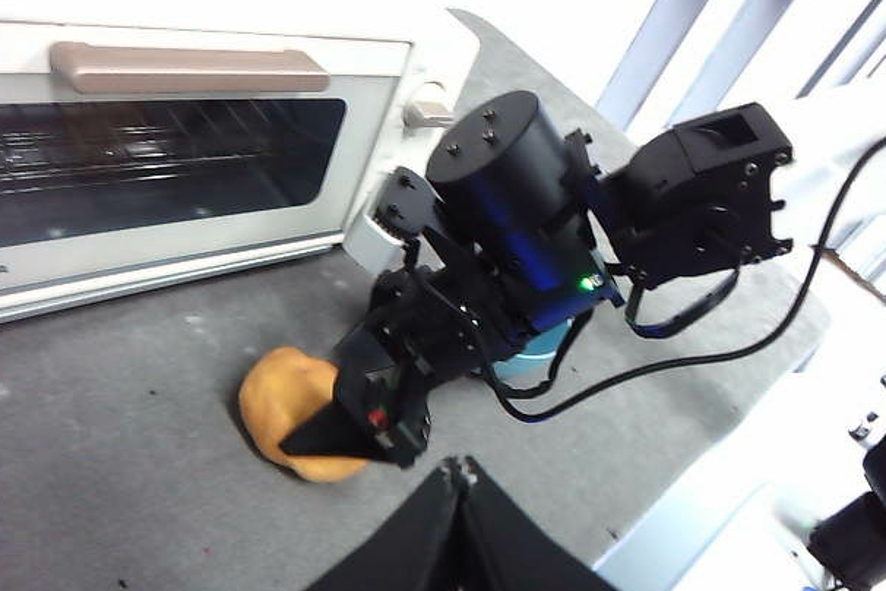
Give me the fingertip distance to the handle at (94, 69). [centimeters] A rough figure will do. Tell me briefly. The gap between the jaw tips and the handle at (94, 69) is about 27 cm.
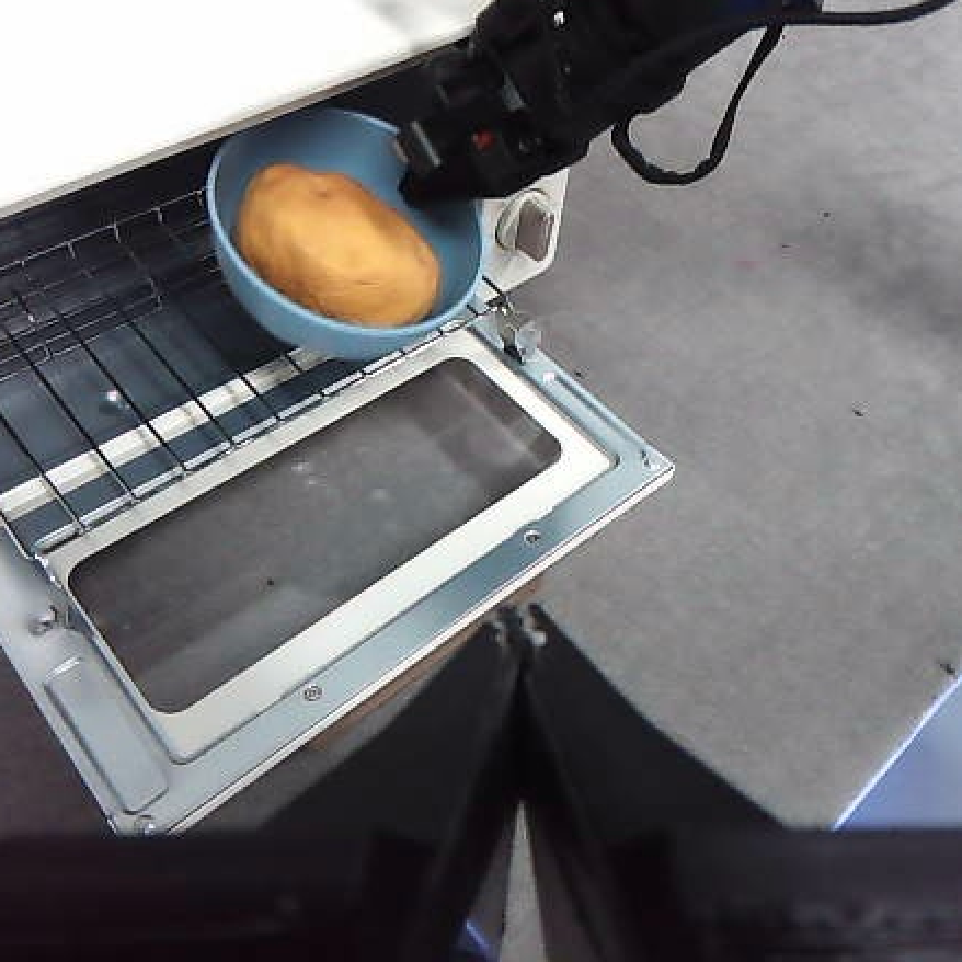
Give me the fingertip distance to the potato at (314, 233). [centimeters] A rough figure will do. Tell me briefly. The gap between the jaw tips and the potato at (314, 233) is about 35 cm.
